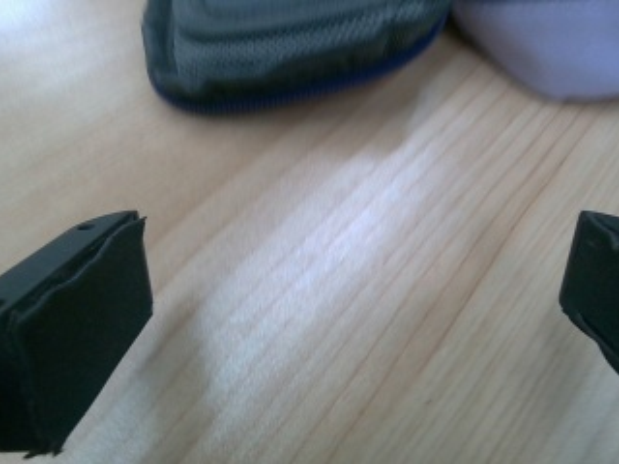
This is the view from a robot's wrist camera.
Prompt: How far away from the viewer does the spot at pixel x=209, y=424 sit? No need to be exact. Reply in plain English.
Response: Relative to the camera, the spot at pixel x=209, y=424 sits at a depth of 98 millimetres.

Prompt: Depth estimate for the spot at pixel x=260, y=57, please. No need to be exact. Reply in plain English.
Response: The spot at pixel x=260, y=57 has a depth from the camera of 126 millimetres.

Prompt: So how far is the spot at pixel x=275, y=130 from the spot at pixel x=260, y=57? No need to be exact. Reply in plain English.
Response: The 3D distance between the spot at pixel x=275, y=130 and the spot at pixel x=260, y=57 comes to 23 millimetres.

Prompt: From the camera's point of view, is the spot at pixel x=138, y=300 or the spot at pixel x=264, y=174 farther away? Reply in plain English.
Response: As for the spot at pixel x=264, y=174 and the spot at pixel x=138, y=300, the farther away is the spot at pixel x=264, y=174.

Prompt: The spot at pixel x=275, y=130 vs the spot at pixel x=333, y=323, which is nearer the lens? Reply in plain English.
Response: Comparing how far the spot at pixel x=275, y=130 and the spot at pixel x=333, y=323 are from the camera, the nearer is the spot at pixel x=333, y=323.

